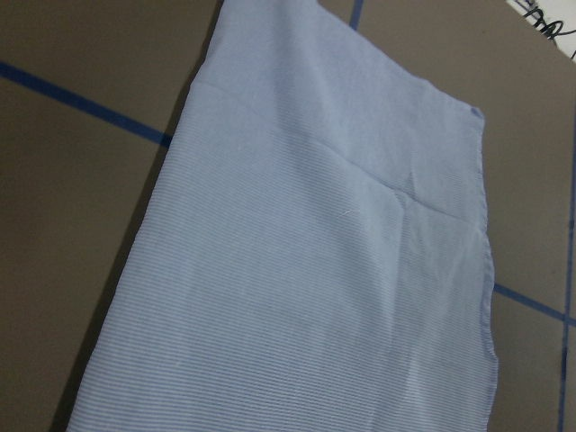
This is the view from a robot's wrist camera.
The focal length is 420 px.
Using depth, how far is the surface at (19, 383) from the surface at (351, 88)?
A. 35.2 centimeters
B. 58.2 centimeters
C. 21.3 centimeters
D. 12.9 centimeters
A

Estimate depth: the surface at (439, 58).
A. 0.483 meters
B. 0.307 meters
A

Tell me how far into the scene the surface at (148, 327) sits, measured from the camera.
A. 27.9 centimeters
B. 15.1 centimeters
A

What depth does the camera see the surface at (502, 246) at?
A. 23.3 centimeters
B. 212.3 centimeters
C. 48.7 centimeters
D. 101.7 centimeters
C

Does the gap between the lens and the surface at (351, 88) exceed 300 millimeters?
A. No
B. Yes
B

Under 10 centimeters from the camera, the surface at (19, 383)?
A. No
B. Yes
A

